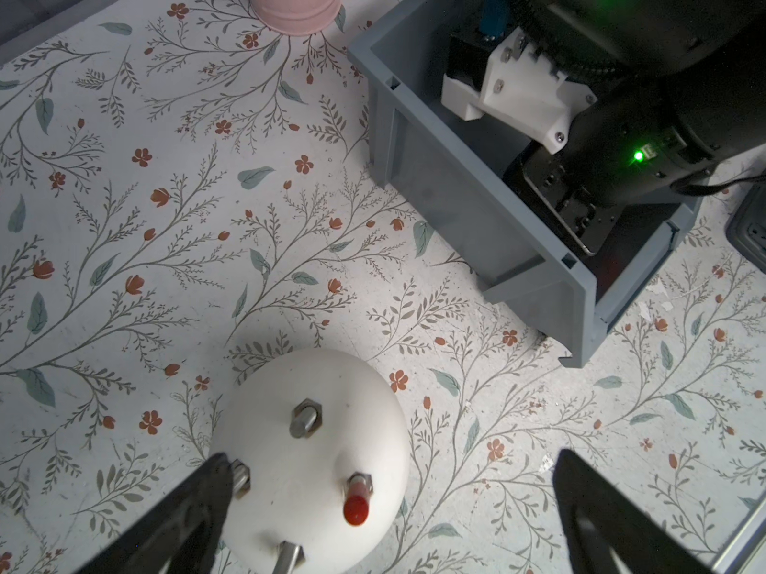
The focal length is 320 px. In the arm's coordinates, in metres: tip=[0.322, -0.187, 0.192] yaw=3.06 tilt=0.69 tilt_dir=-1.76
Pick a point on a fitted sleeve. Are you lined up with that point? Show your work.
Fitted sleeve: pixel (356, 511)
Spot straight below the gripper: (376, 423)
Gap right in the image ≈ -0.010 m
Gap up in the image ≈ -0.027 m
Image right, in the arm's axes = (cos(yaw), sin(yaw)) = (cos(3.06), sin(3.06)) = (-0.997, 0.082)
Image up, in the arm's axes = (-sin(yaw), cos(yaw)) = (-0.082, -0.997)
Move = gap right × image right + gap up × image up = -0.010 × (-0.997, 0.082) + (-0.027) × (-0.082, -0.997) = (0.012, 0.026) m
New position = tip + move = (0.322, -0.187) + (0.012, 0.026) = (0.334, -0.161) m
Length of the move = √(0.012² + 0.026²) = 0.029 m
Lined up (within 0.02 m)? 0.029 ≥ 0.02, so no
